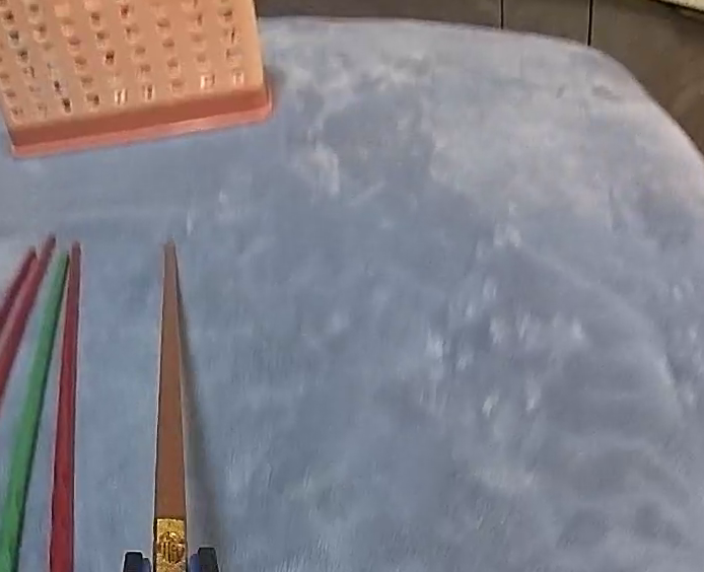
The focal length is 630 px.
- How far is pixel [414, 333] from me, looking through this camera?
- 0.259 metres
- Measure how far pixel [311, 488] and pixel [122, 220] are from each other.
- 0.194 metres
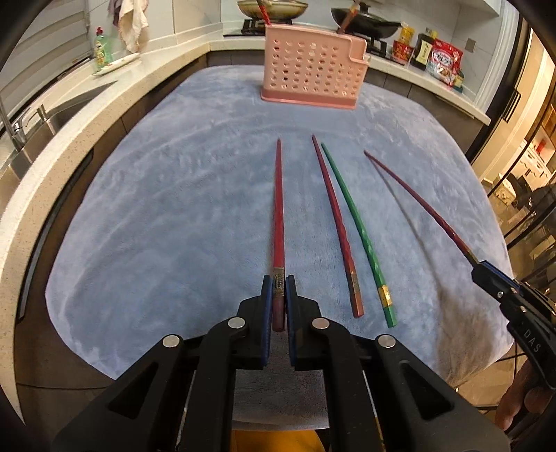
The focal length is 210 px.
- How far is pixel [420, 247] from me, looking through this camera?
- 0.206 metres
- Measure how far pixel [298, 282] and pixel [432, 245] are from each other.
- 0.172 metres
